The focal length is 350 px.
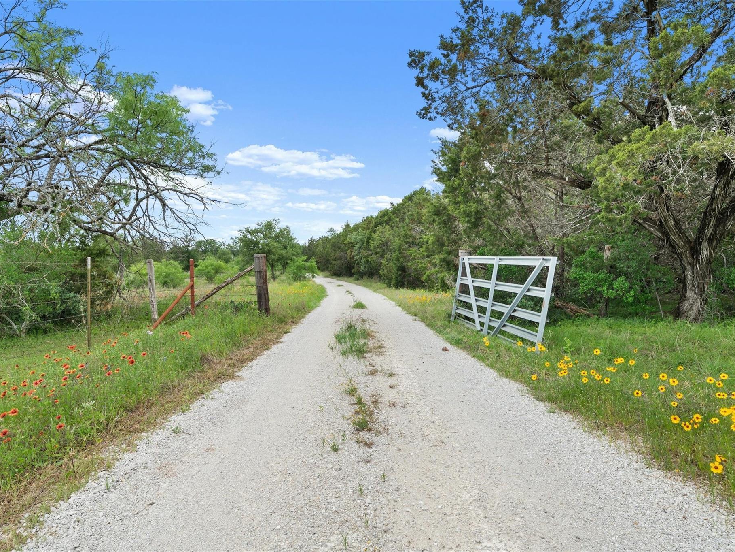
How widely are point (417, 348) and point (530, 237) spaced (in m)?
6.32

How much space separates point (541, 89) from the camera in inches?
316

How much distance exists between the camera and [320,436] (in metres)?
3.45

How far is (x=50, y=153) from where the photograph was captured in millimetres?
9949

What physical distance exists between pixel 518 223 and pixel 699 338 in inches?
220

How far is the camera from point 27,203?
950cm

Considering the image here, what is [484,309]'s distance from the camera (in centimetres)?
1046

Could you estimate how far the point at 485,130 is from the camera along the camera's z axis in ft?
29.2

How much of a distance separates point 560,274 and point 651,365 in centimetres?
501

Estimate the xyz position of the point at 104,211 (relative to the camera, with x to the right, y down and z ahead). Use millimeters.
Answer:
(-7518, -1838, 9718)

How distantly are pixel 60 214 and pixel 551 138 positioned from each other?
494 inches

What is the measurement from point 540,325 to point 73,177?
1236 cm

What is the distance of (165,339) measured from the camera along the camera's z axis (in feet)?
21.0

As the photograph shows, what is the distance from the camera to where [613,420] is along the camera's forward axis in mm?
3712

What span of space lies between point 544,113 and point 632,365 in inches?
238

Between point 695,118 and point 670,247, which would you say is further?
point 670,247

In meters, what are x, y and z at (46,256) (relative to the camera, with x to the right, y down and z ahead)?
(-9.22, -0.56, 9.72)

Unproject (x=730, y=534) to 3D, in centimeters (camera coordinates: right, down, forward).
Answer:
(216, 154, 220)

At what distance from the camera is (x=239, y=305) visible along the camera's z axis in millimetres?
9995

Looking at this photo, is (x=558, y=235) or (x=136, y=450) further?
(x=558, y=235)

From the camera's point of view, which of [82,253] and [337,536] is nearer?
[337,536]

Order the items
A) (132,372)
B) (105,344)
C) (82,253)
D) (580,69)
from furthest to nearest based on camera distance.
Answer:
(82,253)
(580,69)
(105,344)
(132,372)

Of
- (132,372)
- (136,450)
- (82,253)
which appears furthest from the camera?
(82,253)
